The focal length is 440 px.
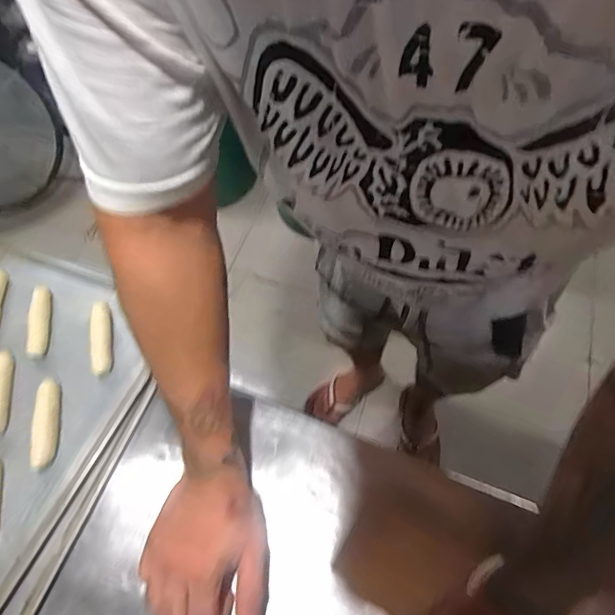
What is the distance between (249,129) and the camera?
1.019 ft

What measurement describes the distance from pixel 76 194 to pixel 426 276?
1.862 metres

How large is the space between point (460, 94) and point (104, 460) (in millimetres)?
466

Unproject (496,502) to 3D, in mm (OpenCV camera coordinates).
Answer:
(179, 184, 418)

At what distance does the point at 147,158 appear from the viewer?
26.6 cm

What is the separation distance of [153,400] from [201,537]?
0.175 metres

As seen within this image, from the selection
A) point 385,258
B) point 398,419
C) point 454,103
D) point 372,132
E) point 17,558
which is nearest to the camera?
point 454,103

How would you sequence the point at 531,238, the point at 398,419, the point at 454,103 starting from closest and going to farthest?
the point at 454,103, the point at 531,238, the point at 398,419

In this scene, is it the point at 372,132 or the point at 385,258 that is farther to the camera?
the point at 385,258

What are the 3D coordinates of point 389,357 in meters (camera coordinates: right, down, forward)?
(0.215, 0.131, 1.163)

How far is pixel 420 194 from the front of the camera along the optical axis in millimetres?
284

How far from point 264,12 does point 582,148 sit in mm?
161

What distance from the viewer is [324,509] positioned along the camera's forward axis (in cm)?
43.8

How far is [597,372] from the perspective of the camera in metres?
1.275

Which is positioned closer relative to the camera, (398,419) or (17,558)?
(17,558)

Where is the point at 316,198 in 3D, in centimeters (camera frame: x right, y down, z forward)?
(0.6, -7.6, 30.9)

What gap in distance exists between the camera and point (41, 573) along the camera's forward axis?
0.416 meters

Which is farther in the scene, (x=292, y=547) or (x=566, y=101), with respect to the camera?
(x=292, y=547)

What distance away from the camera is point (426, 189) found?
277 mm

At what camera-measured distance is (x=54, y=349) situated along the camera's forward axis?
21.10 inches

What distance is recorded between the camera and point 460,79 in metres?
0.206

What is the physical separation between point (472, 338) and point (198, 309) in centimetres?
42.0

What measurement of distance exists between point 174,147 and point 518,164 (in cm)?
19.7
